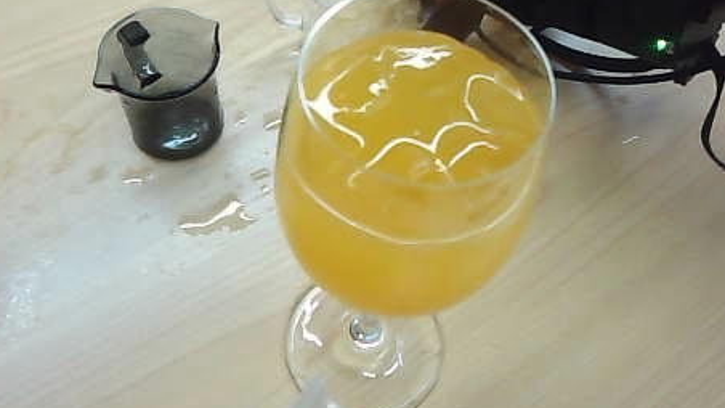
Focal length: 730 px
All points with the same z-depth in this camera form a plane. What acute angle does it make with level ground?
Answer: 29 degrees
